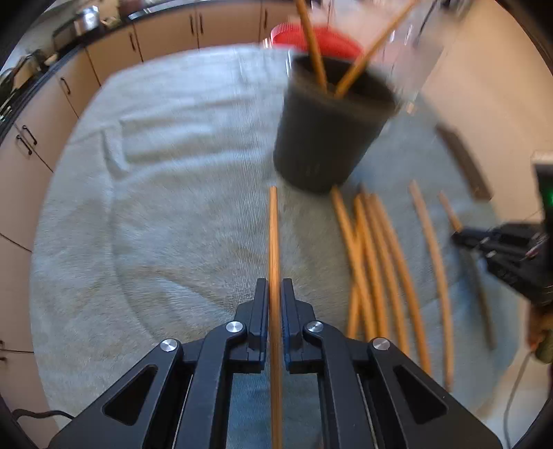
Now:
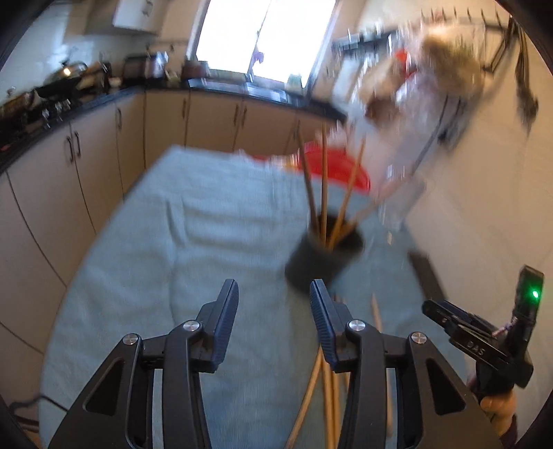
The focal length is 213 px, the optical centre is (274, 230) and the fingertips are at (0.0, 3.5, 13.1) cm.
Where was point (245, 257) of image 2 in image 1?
[209, 158]
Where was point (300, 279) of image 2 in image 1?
[299, 174]
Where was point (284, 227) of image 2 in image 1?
[262, 103]
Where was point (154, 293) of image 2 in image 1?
[96, 261]
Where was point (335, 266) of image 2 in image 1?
[357, 125]
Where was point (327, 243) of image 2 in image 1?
[332, 90]
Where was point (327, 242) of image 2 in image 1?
[331, 88]
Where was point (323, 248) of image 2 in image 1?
[325, 96]
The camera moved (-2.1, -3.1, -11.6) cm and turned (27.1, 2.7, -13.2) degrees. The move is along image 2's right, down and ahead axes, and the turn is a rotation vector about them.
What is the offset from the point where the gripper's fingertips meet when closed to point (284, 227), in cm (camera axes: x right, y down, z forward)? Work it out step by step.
Same point in image 1: (262, 103)
Lens distortion: too large to triangulate
Estimated depth: about 39.3 cm
Right of the camera = (x - centre x) * depth / focal length = (284 - 274) * 39.3 / 213 = 1.8 cm
Down from the camera = (y - centre y) * depth / focal length = (227 - 230) * 39.3 / 213 = -0.6 cm
From the fingertips = (right, down, depth) - fingertips = (1.8, -0.6, 39.3) - (0.0, 3.5, 13.1) = (1.8, -4.1, 26.2) cm
Between the fingers? no
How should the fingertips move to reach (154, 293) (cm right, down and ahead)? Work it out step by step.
Same point in image 1: (96, 261)
Lens distortion: too large to triangulate
Estimated depth: about 22.7 cm
Right of the camera: about -15.1 cm
Down from the camera: about 7.9 cm
From the fingertips = (right, down, depth) - fingertips = (-15.1, 7.9, 22.7) - (0.0, 3.5, 13.1) = (-15.1, 4.4, 9.6) cm
Between the fingers? no
